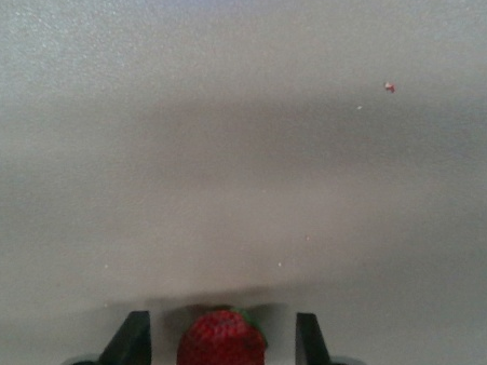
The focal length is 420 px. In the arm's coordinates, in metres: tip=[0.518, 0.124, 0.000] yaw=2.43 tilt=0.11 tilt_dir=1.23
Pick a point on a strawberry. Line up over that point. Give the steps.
Strawberry: pixel (220, 359)
Going straight down, the gripper lands at: (225, 334)
Error right in the image: about -0.001 m
Error up in the image: about 0.003 m
Image right, in the arm's axes = (cos(yaw), sin(yaw)) = (cos(2.43), sin(2.43)) = (-0.757, 0.653)
Image up, in the arm's axes = (-sin(yaw), cos(yaw)) = (-0.653, -0.757)
Move = error right * image right + error up * image up = -0.001 * (-0.757, 0.653) + 0.003 * (-0.653, -0.757) = (-0.001, -0.003) m
Target = tip + move = (0.518, 0.124) + (-0.001, -0.003) = (0.517, 0.121) m
Distance to move = sqrt((-0.001)^2 + (-0.003)^2) = 0.003 m
Lined up to begin with (within 0.02 m)? 0.003 < 0.02, so yes
